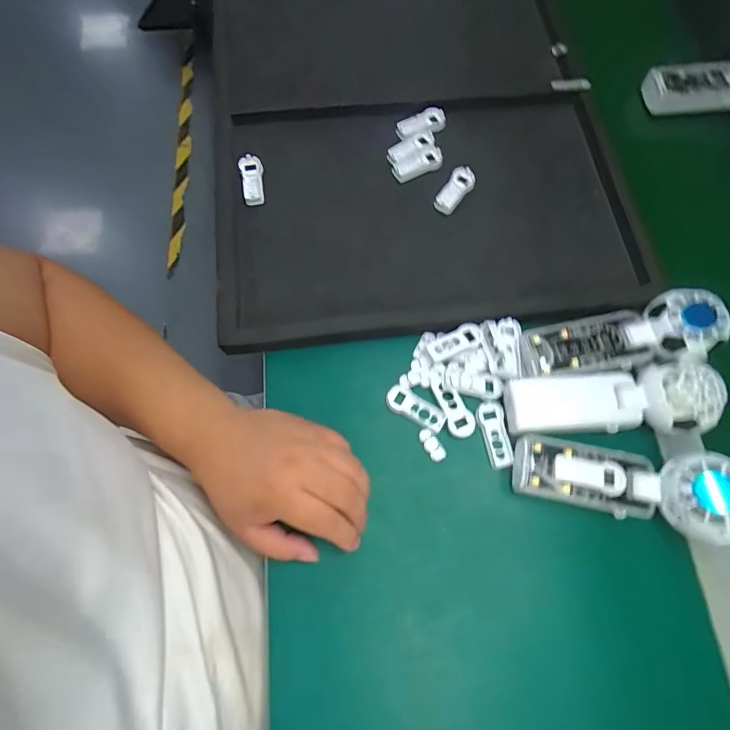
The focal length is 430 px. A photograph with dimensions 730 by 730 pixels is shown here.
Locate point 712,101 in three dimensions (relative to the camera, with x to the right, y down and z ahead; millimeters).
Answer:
(403, -306, 500)

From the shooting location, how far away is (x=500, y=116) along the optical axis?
476mm

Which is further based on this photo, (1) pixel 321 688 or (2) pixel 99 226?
(2) pixel 99 226

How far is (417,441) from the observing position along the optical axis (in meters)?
0.380

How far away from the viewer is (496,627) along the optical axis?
1.100ft

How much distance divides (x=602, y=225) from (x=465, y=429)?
0.252 metres

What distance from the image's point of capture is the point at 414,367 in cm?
40.1

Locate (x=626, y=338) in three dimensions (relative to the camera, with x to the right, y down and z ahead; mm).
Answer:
(232, -23, 382)

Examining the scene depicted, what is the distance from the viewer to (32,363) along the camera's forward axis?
275 millimetres

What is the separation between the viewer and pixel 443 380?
1.279ft

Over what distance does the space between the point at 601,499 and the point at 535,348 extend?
135 millimetres

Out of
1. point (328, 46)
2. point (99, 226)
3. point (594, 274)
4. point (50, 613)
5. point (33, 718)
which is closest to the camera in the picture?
point (33, 718)

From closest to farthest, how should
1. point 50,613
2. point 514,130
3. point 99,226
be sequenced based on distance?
point 50,613
point 514,130
point 99,226

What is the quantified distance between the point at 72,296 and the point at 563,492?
45.3 centimetres

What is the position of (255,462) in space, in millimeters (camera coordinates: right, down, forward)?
(-79, 70, 310)

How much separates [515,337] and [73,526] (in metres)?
0.363

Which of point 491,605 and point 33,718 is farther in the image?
point 491,605

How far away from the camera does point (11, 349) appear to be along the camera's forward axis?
261 millimetres

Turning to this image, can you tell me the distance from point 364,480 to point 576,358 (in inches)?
8.47

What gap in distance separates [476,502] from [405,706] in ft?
0.521

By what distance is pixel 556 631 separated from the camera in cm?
33.1

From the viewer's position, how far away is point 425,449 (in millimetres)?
378

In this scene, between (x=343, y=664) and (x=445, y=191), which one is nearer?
(x=343, y=664)
